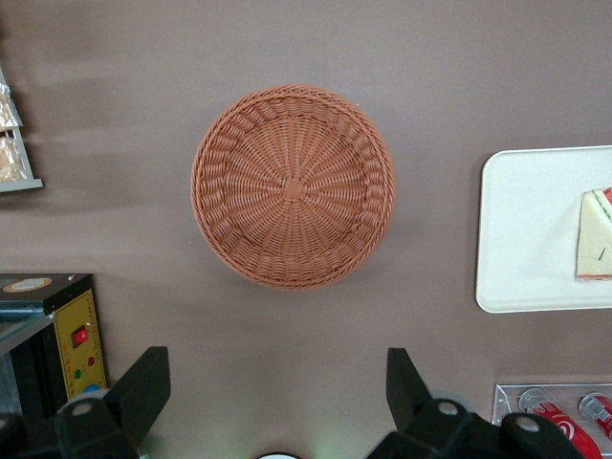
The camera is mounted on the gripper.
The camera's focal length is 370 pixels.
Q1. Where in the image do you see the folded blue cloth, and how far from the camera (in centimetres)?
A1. Not in frame.

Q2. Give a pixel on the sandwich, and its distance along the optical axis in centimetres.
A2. (595, 238), 58.4 centimeters

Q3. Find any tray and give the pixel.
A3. (526, 229)

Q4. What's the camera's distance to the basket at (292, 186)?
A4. 57.1 centimeters.

